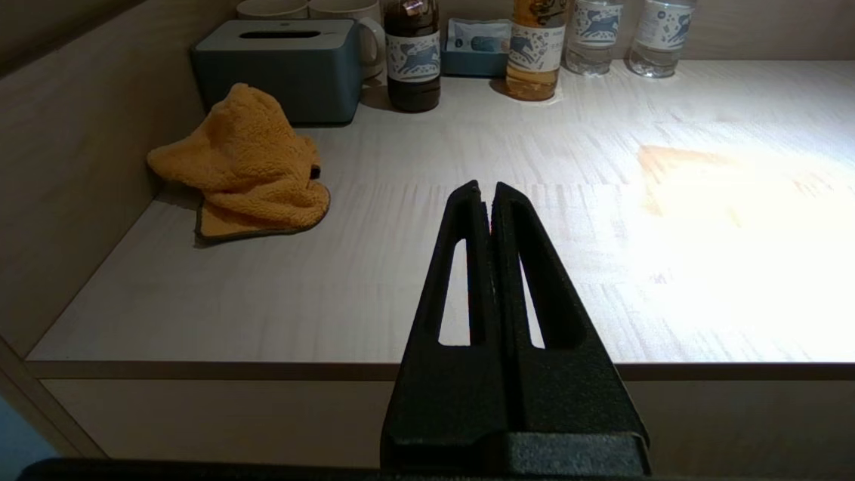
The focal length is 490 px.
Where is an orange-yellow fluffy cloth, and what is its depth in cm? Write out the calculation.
Position in the image: (245, 159)
Edges: (198, 216), (298, 136)
Apparent size = √((298 − 198)² + (216 − 136)²) = 128 px
Actual size ≈ 11.4 cm
Depth = focal length × actual size ÷ apparent size = 490 × 11.4 ÷ 128 = 43.6 cm
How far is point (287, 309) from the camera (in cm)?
35.1
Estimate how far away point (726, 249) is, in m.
0.398
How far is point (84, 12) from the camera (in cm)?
38.6
